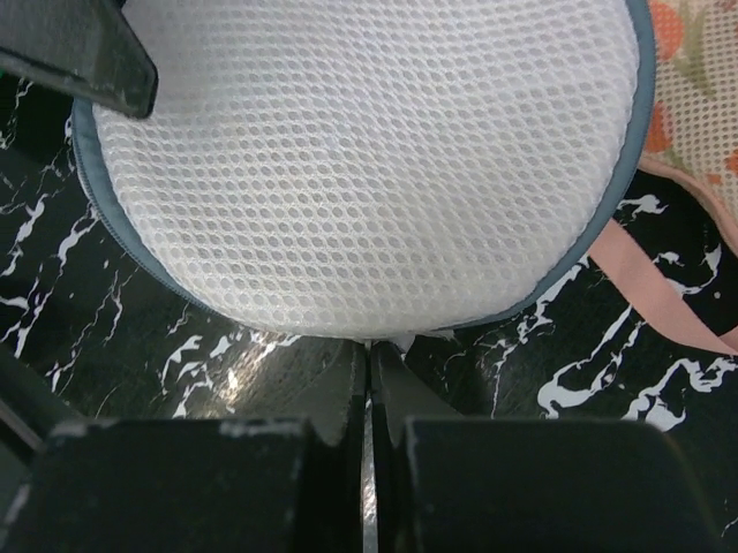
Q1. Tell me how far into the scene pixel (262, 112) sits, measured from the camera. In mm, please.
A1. 127

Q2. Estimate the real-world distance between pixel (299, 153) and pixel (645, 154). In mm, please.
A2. 175

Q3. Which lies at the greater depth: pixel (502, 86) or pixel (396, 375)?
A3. pixel (502, 86)

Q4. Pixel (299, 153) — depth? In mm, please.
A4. 124

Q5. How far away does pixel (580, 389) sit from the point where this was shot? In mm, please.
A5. 229

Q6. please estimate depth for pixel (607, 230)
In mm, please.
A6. 230

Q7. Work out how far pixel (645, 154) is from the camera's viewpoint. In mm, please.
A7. 212

